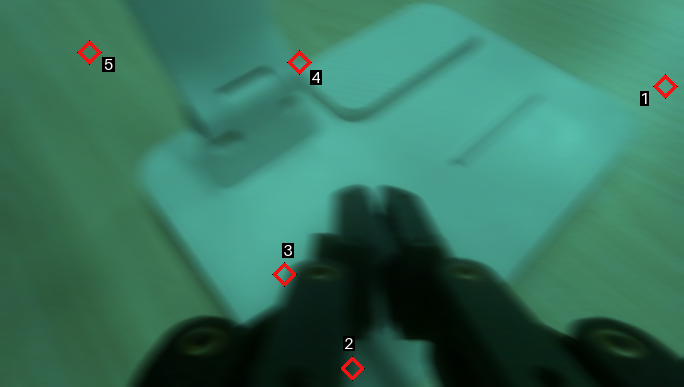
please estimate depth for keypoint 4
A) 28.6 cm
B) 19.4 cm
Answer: B)
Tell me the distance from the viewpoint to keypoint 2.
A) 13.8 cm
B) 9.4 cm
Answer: B)
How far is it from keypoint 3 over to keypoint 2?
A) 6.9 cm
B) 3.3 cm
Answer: B)
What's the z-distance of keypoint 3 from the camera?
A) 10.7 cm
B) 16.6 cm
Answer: A)
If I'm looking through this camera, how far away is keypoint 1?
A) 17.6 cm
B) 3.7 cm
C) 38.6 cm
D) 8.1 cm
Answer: A)
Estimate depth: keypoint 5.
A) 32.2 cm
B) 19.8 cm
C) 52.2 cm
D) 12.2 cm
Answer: B)
